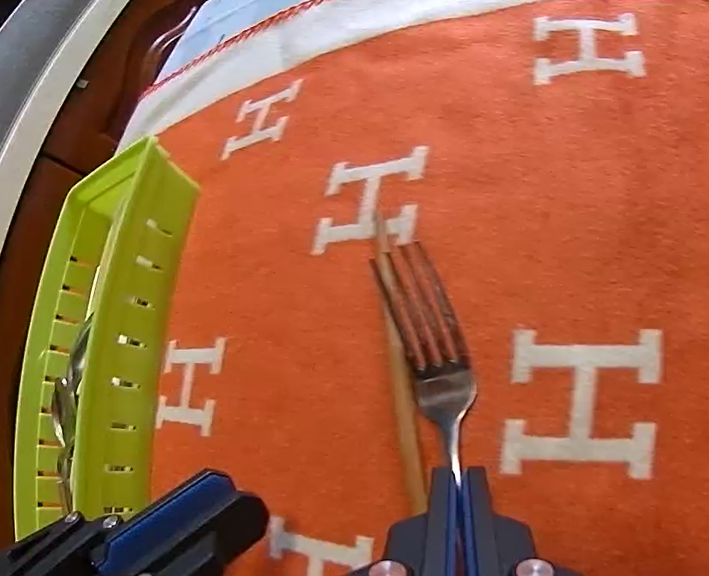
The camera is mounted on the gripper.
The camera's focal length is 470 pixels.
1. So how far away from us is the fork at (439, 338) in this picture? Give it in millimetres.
148 millimetres
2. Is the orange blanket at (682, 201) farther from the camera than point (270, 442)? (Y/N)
N
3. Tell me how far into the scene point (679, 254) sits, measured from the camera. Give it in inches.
4.6 inches
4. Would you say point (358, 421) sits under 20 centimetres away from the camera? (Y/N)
Y
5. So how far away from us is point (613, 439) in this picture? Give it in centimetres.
11.2 centimetres
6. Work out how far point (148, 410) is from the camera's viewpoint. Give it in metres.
0.218 metres
